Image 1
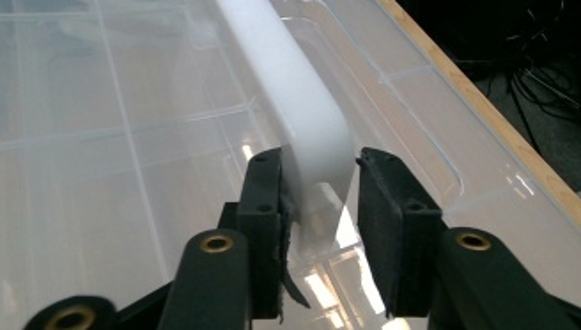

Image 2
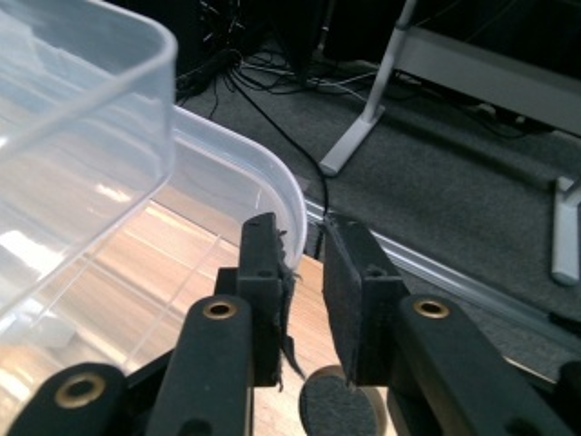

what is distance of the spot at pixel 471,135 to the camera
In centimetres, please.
163.6
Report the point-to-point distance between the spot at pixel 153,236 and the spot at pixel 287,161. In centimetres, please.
111.3
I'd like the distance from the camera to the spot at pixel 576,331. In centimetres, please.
110.0
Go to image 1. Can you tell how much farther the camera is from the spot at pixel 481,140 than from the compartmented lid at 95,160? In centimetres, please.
12.7
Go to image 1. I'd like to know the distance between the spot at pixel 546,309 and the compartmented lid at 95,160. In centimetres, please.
29.3
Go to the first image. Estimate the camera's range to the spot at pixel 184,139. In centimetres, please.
31.1
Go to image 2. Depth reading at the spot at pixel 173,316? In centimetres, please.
23.7
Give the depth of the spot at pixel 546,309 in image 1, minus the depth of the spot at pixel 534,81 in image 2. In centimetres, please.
-117.2
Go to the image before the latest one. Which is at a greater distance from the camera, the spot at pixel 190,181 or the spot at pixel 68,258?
spot at pixel 190,181
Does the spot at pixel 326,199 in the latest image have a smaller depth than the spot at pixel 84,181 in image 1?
no
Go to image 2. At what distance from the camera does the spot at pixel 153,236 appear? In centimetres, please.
27.1
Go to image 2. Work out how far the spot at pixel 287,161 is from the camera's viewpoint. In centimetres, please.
136.1
